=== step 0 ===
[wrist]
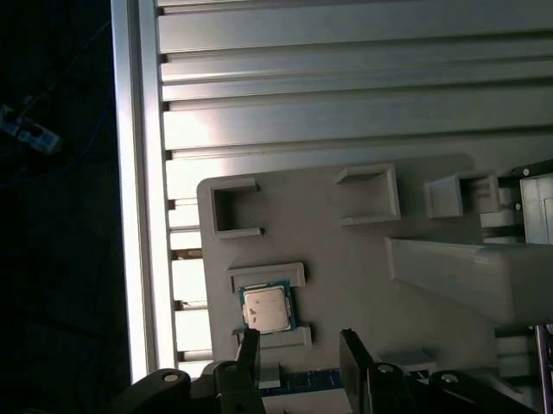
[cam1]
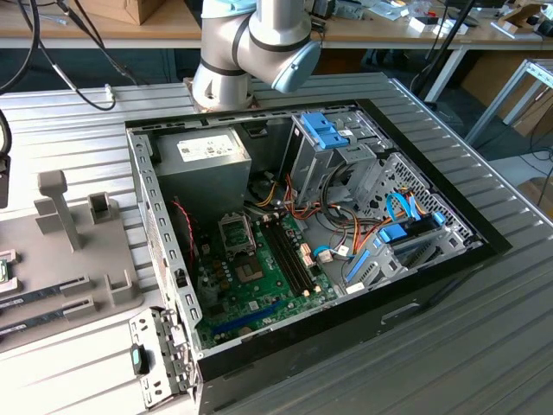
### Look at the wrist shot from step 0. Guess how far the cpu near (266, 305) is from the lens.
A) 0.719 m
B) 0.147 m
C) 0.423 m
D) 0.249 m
D)

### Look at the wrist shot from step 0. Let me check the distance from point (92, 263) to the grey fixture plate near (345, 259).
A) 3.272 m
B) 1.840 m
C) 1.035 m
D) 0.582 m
C)

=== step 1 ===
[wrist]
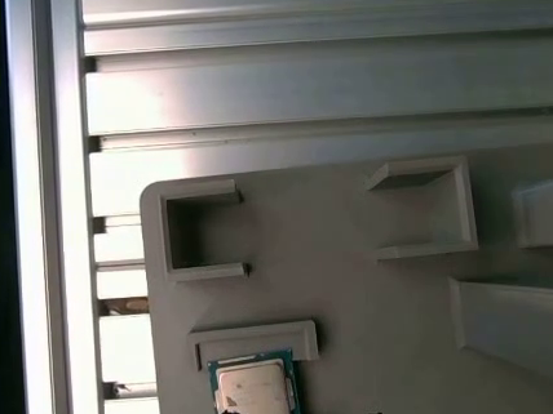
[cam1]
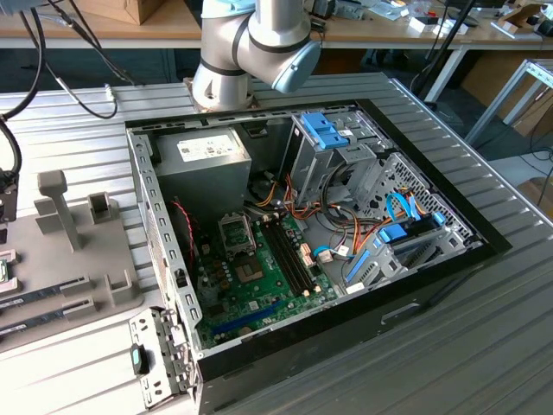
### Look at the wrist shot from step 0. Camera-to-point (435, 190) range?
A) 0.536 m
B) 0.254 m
B)

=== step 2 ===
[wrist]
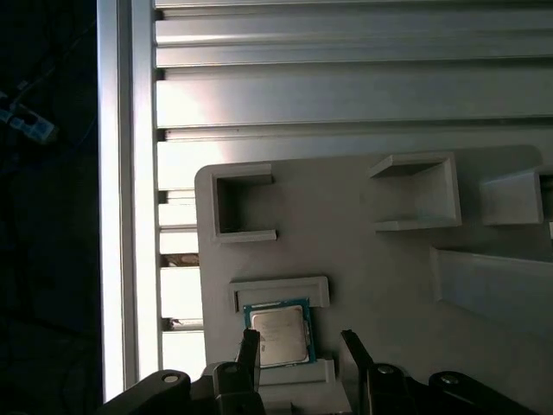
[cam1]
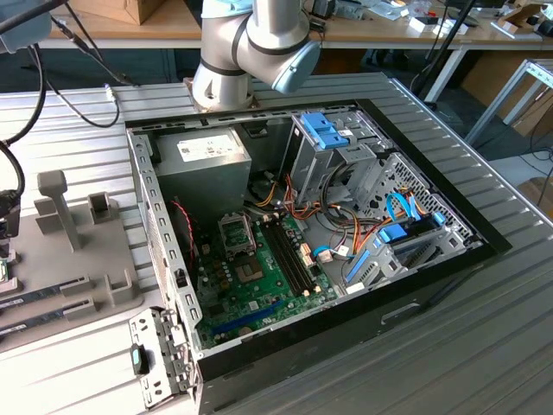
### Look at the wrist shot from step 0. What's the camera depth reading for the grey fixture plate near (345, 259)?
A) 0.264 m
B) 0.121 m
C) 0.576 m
A)

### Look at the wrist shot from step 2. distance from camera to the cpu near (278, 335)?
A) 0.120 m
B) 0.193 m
B)

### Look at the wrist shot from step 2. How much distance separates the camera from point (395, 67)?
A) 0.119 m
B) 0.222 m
B)

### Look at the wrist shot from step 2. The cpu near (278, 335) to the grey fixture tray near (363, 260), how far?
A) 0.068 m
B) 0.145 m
A)

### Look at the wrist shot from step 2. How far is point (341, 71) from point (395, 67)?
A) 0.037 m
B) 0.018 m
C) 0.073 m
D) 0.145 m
A)

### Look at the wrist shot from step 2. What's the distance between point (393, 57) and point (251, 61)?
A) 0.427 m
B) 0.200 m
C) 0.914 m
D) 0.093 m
D)

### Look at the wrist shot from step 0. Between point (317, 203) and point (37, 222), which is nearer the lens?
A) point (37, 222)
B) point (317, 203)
B)

